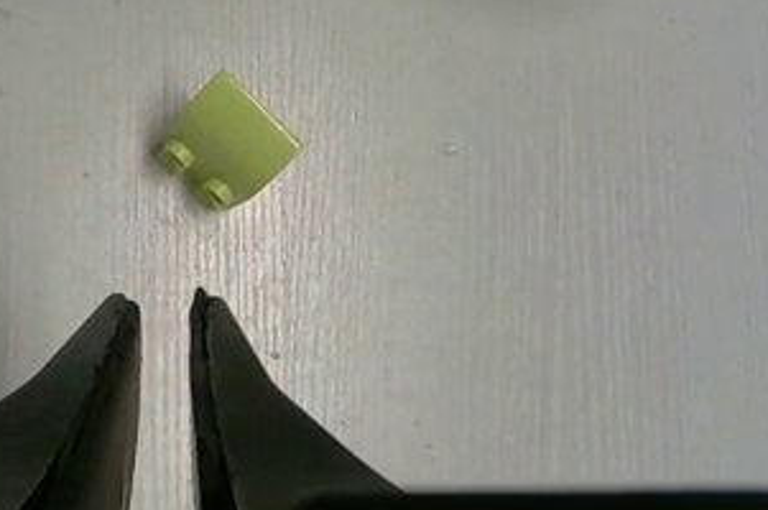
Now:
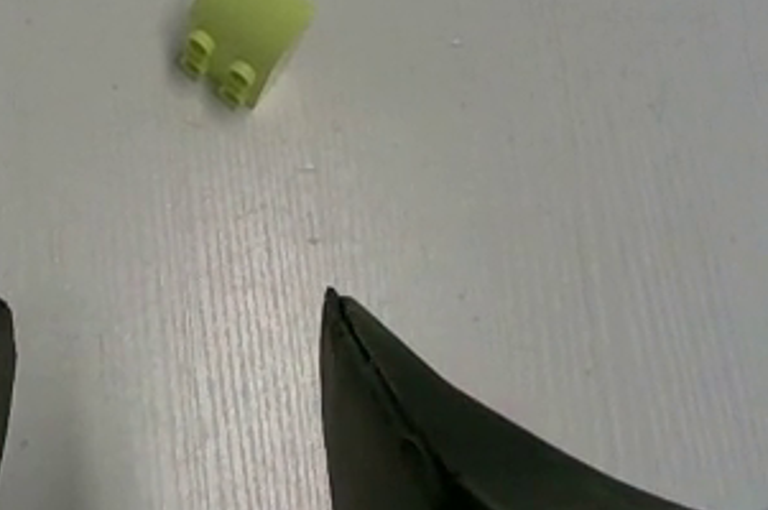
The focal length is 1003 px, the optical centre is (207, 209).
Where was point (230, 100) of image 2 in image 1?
[206, 203]
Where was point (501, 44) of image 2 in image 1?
[497, 155]
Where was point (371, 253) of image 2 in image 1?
[332, 372]
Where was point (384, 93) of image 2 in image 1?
[367, 200]
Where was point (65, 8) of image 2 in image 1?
[40, 81]
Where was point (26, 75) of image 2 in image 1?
out of view
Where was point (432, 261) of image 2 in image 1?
[392, 384]
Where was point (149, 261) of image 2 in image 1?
hidden
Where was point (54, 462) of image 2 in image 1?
out of view
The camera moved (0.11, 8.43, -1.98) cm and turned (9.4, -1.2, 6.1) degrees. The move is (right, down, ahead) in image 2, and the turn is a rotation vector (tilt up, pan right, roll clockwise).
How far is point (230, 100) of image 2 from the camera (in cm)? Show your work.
Same point in image 1: (206, 203)
Lens distortion: small
Corrected for the turn = (206, 203) rotated by (-9.4, 1.2, -6.1) degrees = (235, 368)
Shift in y = 368 - 100 = 268 px
Pixels from centre = 368 - 209 = 159 px
Depth = (focal length * move down - pixels from centre * move ahead) / shift = (1003 * 8.43 - 159 * (-1.98)) / 268 = (8455.29 - (-314.82)) / 268 = 8770.11 / 268 = 32.7 cm
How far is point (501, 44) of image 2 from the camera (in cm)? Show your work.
Same point in image 1: (497, 155)
Lens distortion: small
Corrected for the turn = (497, 155) rotated by (-9.4, 1.2, -6.1) degrees = (522, 288)
Shift in y = 288 - 44 = 244 px
Pixels from centre = 288 - 209 = 79 px
Depth = (focal length * move down - pixels from centre * move ahead) / shift = (1003 * 8.43 - 79 * (-1.98)) / 244 = (8455.29 - (-156.42)) / 244 = 8611.71 / 244 = 35.3 cm
